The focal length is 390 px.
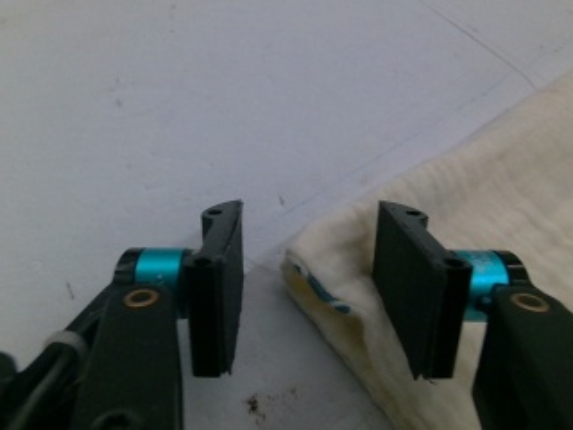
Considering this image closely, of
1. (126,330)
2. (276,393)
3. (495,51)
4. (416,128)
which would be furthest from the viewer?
(495,51)

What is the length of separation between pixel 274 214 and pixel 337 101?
0.056m

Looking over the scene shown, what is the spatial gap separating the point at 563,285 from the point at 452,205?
3.7 cm

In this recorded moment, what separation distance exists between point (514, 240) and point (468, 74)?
0.284 feet

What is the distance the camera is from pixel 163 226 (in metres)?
0.114

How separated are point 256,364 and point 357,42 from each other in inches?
5.39

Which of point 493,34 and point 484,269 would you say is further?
point 493,34

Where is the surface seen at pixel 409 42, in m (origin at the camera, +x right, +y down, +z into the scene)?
(0.053, -0.075, 0.169)

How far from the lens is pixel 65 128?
5.13 inches

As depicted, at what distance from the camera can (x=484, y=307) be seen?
0.072 metres

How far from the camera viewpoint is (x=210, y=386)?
93 millimetres

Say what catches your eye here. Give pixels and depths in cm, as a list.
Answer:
- cloth (538, 180): 12.4 cm

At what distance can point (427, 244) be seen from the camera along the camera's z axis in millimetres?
74

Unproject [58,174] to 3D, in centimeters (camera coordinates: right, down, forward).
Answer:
(-7.3, -1.3, 12.0)

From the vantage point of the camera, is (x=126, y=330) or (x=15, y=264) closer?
(x=126, y=330)

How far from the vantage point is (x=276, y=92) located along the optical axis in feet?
0.482

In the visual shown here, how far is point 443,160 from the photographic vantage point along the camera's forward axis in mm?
114

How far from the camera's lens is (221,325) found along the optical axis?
7.1 centimetres
